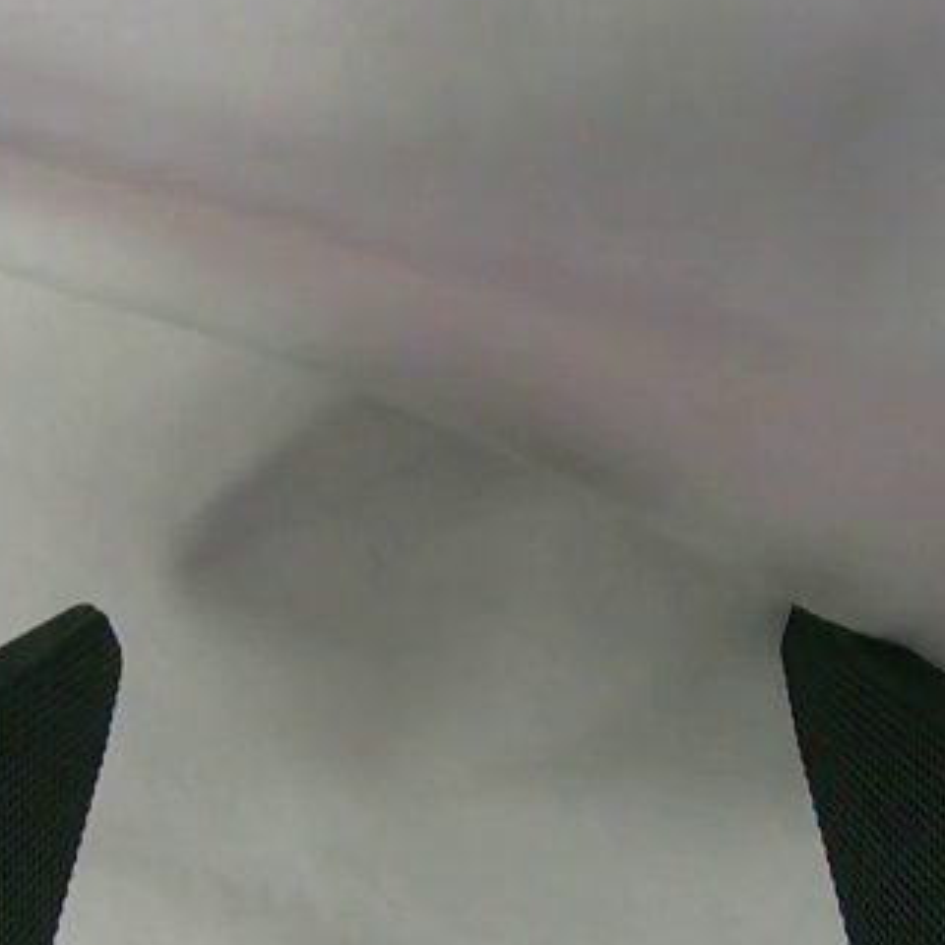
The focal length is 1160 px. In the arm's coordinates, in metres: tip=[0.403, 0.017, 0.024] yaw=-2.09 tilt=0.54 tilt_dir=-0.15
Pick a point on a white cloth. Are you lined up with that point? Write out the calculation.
White cloth: pixel (787, 149)
Going straight down, the gripper lands at: (458, 601)
Error right in the image: about 0.038 m
Error up in the image: about 0.060 m
Image right, in the arm's axes = (cos(yaw), sin(yaw)) = (cos(-2.09), sin(-2.09)) = (-0.496, -0.868)
Image up, in the arm's axes = (-sin(yaw), cos(yaw)) = (0.868, -0.496)
Move = error right * image right + error up * image up = 0.038 * (-0.496, -0.868) + 0.060 * (0.868, -0.496) = (0.033, -0.063) m
Goal = tip + move = (0.403, 0.017) + (0.033, -0.063) = (0.436, -0.046) m
Length of the move = sqrt(0.033^2 + (-0.063)^2) = 0.071 m
Lined up (within 0.02 m)? 0.071 >= 0.02, so no
